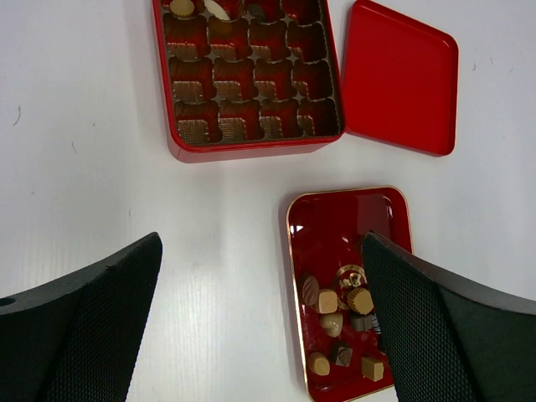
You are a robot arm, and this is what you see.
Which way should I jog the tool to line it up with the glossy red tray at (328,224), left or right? Right.
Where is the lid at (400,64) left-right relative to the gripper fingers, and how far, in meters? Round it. Right: 0.19 m.
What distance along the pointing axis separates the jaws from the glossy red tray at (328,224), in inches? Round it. ~6 in.
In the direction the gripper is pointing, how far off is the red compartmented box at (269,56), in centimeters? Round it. ~29 cm.
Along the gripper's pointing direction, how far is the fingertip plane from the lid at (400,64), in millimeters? ~354 mm.
